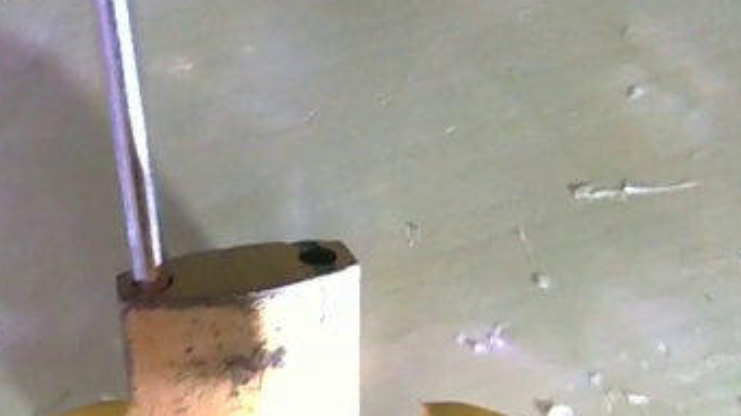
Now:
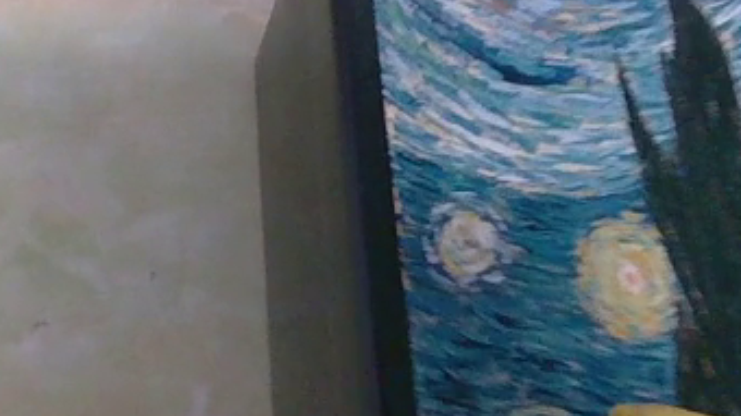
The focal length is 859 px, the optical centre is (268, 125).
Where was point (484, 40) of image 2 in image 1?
out of view
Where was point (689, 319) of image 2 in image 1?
out of view
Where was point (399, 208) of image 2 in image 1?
out of view
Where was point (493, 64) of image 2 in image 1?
out of view
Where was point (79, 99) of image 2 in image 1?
out of view
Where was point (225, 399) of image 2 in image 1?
out of view
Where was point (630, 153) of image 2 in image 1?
out of view
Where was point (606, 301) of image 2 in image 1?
out of view
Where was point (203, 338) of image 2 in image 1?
out of view
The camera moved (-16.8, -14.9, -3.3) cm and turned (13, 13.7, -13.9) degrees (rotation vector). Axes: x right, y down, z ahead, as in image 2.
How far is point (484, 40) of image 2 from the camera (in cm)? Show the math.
In image 1: out of view, so can't triangulate
Depth ≈ 11.4 cm
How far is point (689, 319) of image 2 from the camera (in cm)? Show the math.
In image 1: out of view, so can't triangulate
Depth ≈ 10.4 cm
